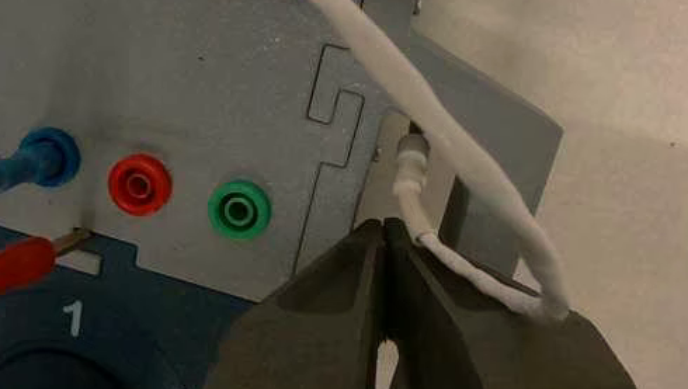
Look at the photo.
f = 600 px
Given the point at (142,169) and the point at (458,351), return the one closer to the camera. The point at (458,351).
Verify: the point at (118,91) has smaller depth from the camera than the point at (490,386). Answer yes or no. No.
What's the camera's distance to the point at (118,103)? 13.1 cm.
How far off is the point at (141,304) from whoever took this picture? 14.7 cm.
What distance is the point at (187,163) from the camera at? 13.3 cm.
